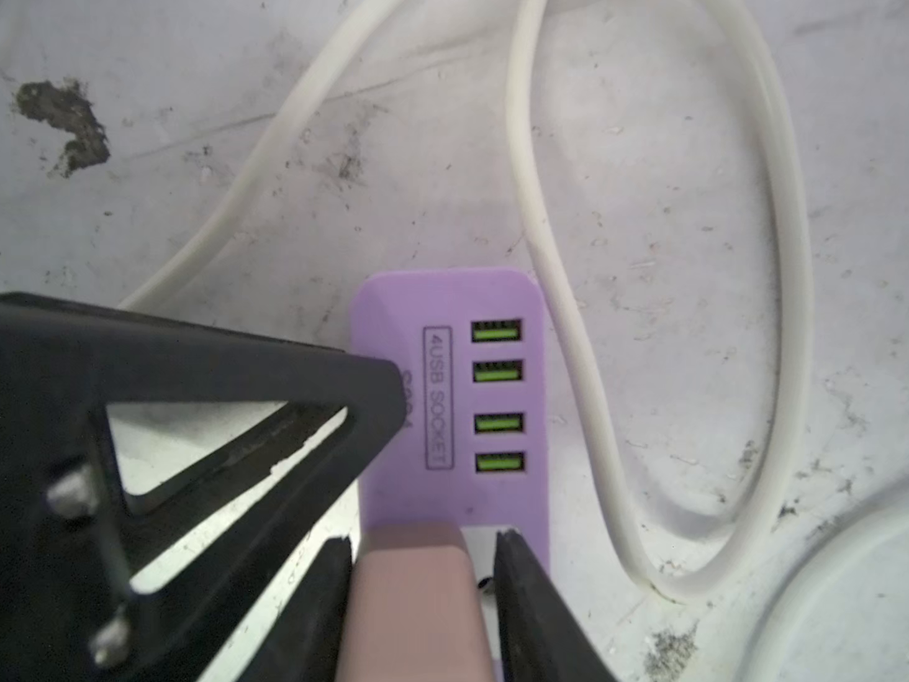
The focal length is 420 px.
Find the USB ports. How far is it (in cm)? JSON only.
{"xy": [498, 371], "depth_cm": 9.9}
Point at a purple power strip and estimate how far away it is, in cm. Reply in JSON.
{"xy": [392, 318], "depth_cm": 10.1}
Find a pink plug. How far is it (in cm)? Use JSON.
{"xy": [413, 602], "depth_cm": 7.1}
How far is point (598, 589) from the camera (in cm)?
14.0
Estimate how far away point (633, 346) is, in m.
0.13
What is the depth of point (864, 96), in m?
0.13
